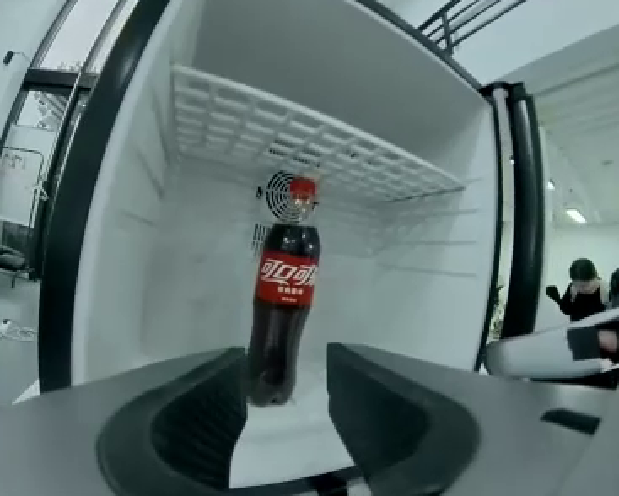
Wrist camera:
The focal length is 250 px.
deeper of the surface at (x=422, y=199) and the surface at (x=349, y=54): the surface at (x=422, y=199)
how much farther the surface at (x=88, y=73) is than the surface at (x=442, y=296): 190 cm
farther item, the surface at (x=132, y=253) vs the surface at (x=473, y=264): the surface at (x=473, y=264)
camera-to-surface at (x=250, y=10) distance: 18 cm
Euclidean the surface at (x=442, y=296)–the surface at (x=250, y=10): 40 cm
